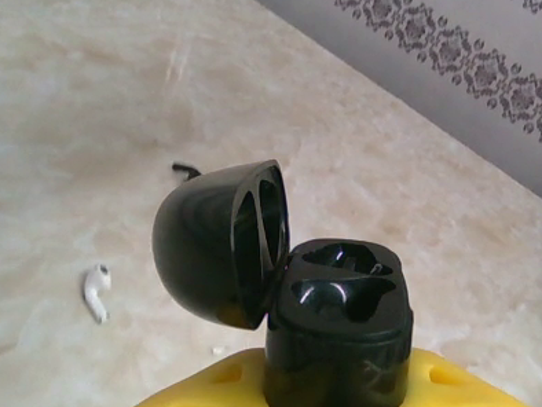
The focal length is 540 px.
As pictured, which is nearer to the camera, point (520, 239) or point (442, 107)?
point (520, 239)

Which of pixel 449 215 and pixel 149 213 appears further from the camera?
pixel 449 215

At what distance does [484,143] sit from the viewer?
742 millimetres

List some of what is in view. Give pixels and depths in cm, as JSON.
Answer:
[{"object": "small white stemmed earbud", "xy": [92, 290], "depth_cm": 31.8}]

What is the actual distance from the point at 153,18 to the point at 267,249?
58.3 centimetres

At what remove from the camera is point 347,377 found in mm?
69

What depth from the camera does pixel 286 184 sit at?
47.1 cm

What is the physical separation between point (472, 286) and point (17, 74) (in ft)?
1.36

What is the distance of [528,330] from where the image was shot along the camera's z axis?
438 mm

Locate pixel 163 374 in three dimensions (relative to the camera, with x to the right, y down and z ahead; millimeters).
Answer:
(-57, 91, 298)

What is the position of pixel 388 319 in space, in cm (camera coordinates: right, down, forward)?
(1.6, 1.6, 7.2)

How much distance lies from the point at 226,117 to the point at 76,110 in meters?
0.13

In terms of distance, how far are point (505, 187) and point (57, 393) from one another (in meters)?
0.54

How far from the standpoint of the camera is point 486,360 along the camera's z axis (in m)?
0.39

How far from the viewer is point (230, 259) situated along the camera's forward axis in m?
0.07

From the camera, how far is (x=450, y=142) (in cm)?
67.2

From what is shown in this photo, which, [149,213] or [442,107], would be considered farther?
[442,107]

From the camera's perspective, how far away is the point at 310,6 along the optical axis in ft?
2.71
